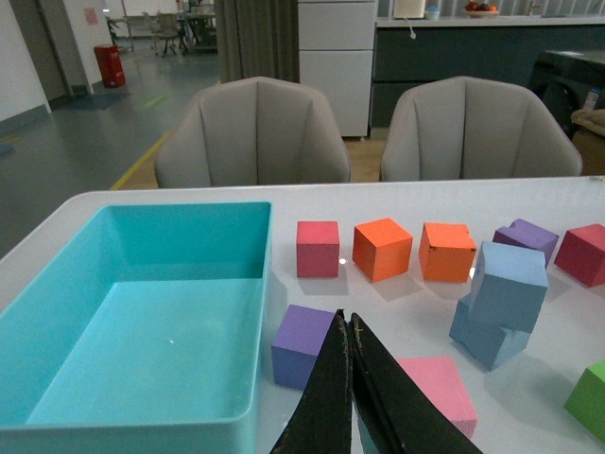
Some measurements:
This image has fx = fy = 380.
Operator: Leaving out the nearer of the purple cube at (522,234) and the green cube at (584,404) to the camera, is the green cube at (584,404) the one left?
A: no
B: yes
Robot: A
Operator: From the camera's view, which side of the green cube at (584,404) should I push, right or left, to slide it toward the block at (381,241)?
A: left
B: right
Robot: B
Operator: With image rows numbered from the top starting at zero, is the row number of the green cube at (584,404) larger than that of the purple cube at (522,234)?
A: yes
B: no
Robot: A
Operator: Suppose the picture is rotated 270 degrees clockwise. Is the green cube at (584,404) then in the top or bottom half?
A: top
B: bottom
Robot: A
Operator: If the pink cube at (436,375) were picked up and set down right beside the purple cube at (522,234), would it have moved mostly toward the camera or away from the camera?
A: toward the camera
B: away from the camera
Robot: B
